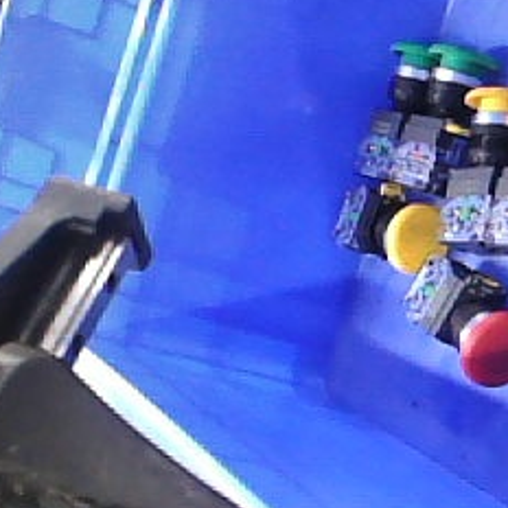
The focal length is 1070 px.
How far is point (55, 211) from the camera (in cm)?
20.7
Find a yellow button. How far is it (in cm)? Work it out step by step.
Location: (414, 228)
Endpoints: (409, 204), (418, 269)
Apparent size = sqrt((418 - 409)^2 + (269 - 204)^2) = 66 px
Actual size: about 3.2 cm
Distance = focal length * actual size / apparent size = 1070 * 3.2 / 66 = 51.9 cm
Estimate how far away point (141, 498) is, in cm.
17.1
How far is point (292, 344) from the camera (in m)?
0.594
